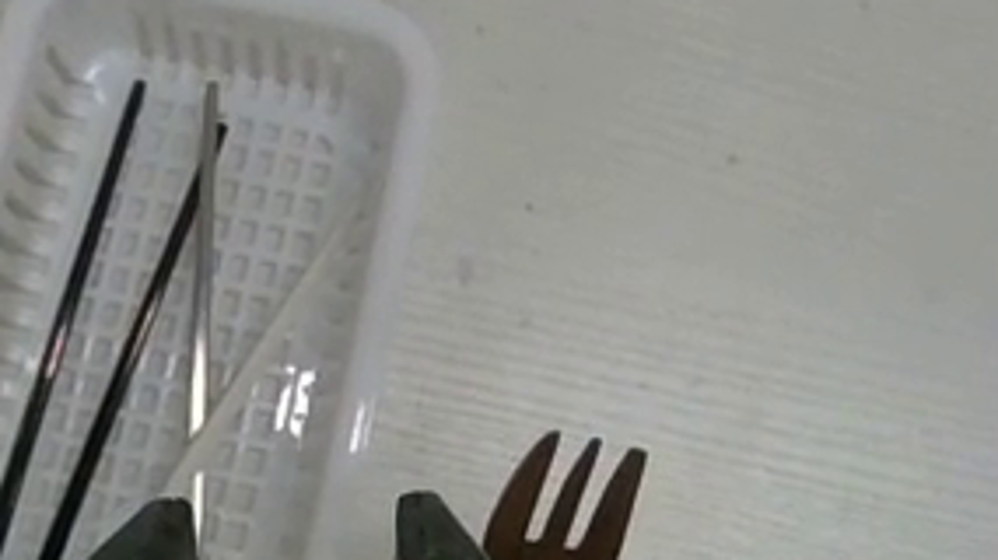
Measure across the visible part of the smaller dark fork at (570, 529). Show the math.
Real size ≈ 2.4 cm
Endpoints: (494, 504), (620, 546)
Size in the image = √((620 − 494)² + (546 − 504)²) = 133 px
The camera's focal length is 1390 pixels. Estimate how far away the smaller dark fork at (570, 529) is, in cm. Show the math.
Depth = focal length × real size ÷ size in the image = 1390 × 2.4 ÷ 133 = 25.1 cm
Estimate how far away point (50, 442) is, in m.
0.350
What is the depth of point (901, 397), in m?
0.357
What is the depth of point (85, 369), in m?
0.353
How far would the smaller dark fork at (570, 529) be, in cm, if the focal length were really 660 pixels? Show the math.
Depth = focal length × real size ÷ size in the image = 660 × 2.4 ÷ 133 = 11.9 cm
